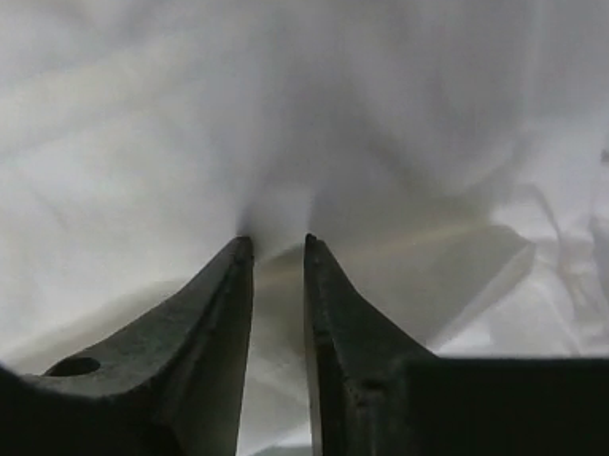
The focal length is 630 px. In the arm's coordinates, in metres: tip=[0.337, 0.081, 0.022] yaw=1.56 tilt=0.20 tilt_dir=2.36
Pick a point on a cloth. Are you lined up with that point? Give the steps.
Cloth: at (100, 37)
Going straight down, the gripper lands at: (275, 244)
Offset right in the picture ≈ -0.029 m
Offset up in the picture ≈ 0.060 m
Picture right, in the arm's axes = (cos(yaw), sin(yaw)) = (cos(1.56), sin(1.56)) = (0.011, 1.000)
Picture up, in the arm's axes = (-sin(yaw), cos(yaw)) = (-1.000, 0.011)
Move = offset right × picture right + offset up × picture up = -0.029 × (0.011, 1.000) + 0.060 × (-1.000, 0.011) = (-0.060, -0.028) m
Goal = tip + move = (0.337, 0.081) + (-0.060, -0.028) = (0.277, 0.053) m
Length of the move = √((-0.060)² + (-0.028)²) = 0.066 m
Lined up (within 0.02 m)? 0.066 ≥ 0.02, so no
